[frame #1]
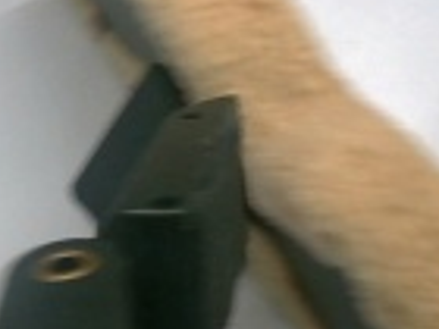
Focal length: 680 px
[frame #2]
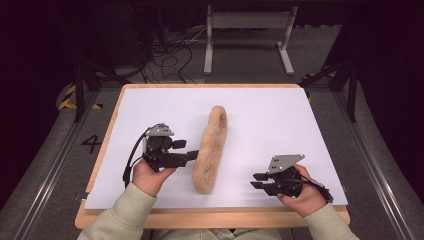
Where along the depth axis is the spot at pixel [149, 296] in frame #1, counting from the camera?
8.1cm
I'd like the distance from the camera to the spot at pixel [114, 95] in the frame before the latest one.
30.4cm
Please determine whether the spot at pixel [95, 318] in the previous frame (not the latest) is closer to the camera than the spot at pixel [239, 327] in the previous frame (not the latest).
yes
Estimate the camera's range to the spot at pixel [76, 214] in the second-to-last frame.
26.6cm
